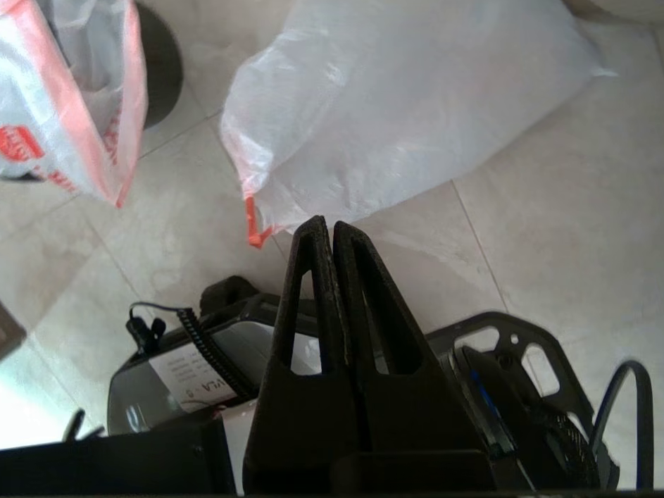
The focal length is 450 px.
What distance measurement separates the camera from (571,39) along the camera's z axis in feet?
1.947

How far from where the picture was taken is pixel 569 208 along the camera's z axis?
714mm

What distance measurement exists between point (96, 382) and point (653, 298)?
1053 millimetres

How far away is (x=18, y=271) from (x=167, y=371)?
0.512 meters

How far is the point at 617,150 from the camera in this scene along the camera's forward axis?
67.6 cm

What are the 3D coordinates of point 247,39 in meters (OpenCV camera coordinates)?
(-0.135, -0.332, 0.712)

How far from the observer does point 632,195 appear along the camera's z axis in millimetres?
693

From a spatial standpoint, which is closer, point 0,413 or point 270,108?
point 270,108

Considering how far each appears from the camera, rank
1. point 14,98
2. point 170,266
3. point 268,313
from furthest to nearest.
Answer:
point 170,266
point 268,313
point 14,98

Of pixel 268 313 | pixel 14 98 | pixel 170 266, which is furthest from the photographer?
pixel 170 266

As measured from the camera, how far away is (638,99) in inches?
25.60

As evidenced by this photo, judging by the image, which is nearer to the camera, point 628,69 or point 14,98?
point 14,98

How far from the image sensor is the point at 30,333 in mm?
923

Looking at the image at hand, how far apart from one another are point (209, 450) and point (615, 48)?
2.307 ft

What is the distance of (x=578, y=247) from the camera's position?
2.396 ft

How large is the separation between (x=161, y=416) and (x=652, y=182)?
2.568ft

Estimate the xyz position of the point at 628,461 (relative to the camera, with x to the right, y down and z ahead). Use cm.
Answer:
(52.5, 37.7, 84.0)

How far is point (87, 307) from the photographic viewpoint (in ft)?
2.925

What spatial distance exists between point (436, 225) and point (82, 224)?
65.5cm

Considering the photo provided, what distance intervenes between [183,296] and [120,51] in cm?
53.3

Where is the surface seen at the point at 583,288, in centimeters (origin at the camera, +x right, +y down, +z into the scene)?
(39.8, 6.3, 75.1)

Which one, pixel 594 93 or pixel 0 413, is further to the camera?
pixel 0 413

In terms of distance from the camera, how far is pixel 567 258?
73.9 cm
